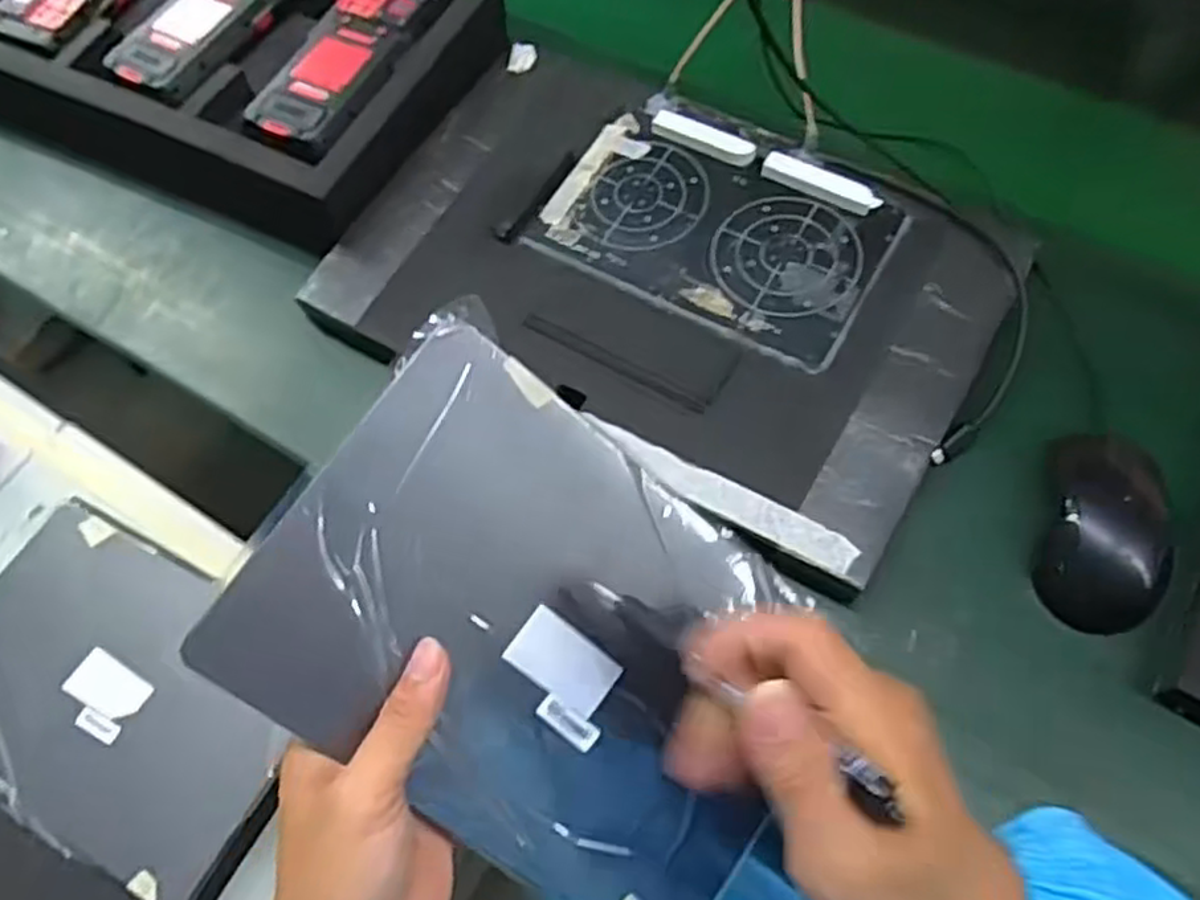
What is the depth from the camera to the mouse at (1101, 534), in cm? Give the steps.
Edges: (1101, 433), (1101, 635)
Real size across the line of sight ≈ 11.0 cm
Apparent size = 635 - 433 = 202 px
Focal length ≈ 880 px
Distance = focal length · real size / apparent size = 880 · 11.0 / 202 = 47.9 cm
